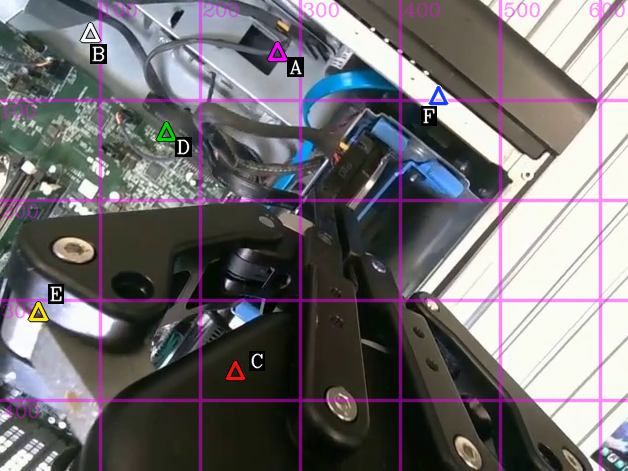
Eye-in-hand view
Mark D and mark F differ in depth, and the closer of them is mark F.
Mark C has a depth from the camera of 7.2 centimeters.
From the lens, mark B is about 31.0 centimeters away.
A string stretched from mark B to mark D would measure 10.1 centimeters.
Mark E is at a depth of 6.6 centimeters.
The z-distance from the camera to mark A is 21.4 centimeters.
